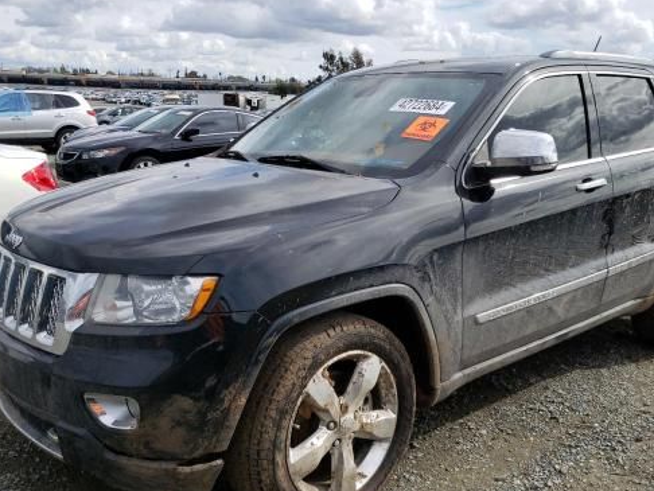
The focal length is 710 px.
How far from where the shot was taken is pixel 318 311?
250cm

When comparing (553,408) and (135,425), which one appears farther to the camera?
(553,408)

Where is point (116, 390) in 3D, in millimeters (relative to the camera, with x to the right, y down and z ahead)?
(-666, 460, 2276)

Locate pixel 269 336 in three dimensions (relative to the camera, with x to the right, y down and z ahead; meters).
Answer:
(-0.19, 0.31, 2.39)

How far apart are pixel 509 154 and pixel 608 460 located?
1.52m

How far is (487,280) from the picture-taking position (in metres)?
3.09

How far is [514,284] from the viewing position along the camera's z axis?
322cm

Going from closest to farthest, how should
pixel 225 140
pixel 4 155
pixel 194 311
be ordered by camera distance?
pixel 194 311 < pixel 4 155 < pixel 225 140

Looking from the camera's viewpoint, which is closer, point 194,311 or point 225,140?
point 194,311

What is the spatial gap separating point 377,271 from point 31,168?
4.03 meters

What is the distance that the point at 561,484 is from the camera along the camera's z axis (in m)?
3.05

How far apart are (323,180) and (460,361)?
3.21ft

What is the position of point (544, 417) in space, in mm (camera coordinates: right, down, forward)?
(1136, 900, 3671)

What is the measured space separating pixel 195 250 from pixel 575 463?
2.04m

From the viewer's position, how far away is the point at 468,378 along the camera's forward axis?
318cm

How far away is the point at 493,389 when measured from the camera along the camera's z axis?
13.2 ft

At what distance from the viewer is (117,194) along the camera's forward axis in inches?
120

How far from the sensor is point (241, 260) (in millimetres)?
2379

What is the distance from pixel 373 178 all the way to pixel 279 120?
51.6 inches

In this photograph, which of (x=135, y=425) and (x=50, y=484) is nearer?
(x=135, y=425)

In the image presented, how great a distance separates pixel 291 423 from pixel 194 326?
1.72 feet

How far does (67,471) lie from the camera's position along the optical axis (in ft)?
10.3

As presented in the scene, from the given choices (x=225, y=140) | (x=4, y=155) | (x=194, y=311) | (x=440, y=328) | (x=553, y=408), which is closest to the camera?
(x=194, y=311)
